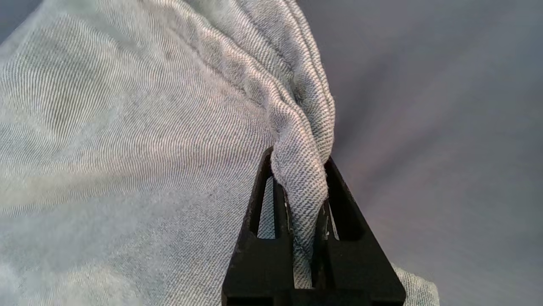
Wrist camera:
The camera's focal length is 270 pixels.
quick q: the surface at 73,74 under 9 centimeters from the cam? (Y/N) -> N.
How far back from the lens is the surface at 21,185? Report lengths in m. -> Around 0.182 meters.
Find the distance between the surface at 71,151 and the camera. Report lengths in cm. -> The depth is 17.8 centimeters.
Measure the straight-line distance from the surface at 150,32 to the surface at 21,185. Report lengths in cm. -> Somewhere around 13.4 centimeters.
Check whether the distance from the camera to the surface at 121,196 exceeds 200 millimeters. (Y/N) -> N.
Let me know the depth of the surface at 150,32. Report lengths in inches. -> It's about 6.7 inches away.
